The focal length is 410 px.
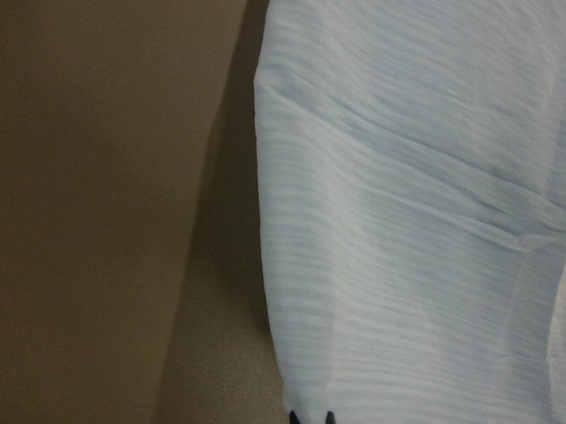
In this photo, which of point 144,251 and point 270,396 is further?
point 270,396

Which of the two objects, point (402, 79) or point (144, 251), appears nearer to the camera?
point (144, 251)

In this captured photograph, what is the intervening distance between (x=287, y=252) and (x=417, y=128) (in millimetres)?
97

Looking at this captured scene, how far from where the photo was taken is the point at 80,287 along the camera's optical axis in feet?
0.576

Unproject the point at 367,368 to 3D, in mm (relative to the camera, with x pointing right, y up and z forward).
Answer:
(42, -77, 205)

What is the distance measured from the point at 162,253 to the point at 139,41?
92 mm

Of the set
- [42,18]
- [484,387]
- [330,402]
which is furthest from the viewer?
[484,387]

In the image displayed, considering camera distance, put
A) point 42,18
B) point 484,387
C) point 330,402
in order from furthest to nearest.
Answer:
point 484,387, point 330,402, point 42,18

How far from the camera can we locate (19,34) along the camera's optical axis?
0.162m

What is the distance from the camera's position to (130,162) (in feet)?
0.579

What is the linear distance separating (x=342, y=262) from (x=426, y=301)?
5.9 cm

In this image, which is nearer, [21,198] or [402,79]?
[21,198]

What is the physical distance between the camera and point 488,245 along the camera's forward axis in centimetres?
22.3

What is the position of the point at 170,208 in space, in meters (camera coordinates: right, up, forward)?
(-0.050, 0.002, 0.182)

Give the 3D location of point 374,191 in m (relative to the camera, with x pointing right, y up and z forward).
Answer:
(0.045, 0.011, 0.203)

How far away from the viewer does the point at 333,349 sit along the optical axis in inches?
7.60

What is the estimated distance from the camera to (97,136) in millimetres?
172

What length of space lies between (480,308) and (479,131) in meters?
0.096

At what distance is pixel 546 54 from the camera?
22.4cm

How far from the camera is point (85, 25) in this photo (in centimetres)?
16.7

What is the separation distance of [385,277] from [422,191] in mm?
48

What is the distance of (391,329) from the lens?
210 mm

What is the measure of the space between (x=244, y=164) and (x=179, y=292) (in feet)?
0.214
